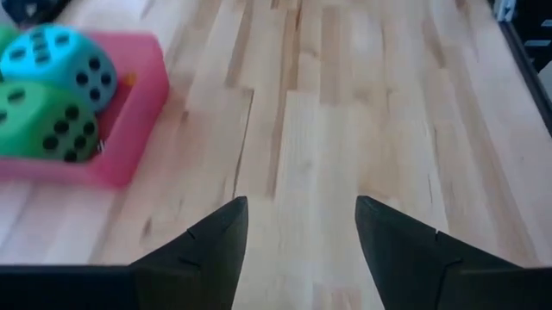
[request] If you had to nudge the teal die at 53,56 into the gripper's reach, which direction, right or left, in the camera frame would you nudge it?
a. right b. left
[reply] a. right
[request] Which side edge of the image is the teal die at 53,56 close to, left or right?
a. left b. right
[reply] a. left
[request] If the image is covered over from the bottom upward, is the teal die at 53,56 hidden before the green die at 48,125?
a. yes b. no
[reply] b. no
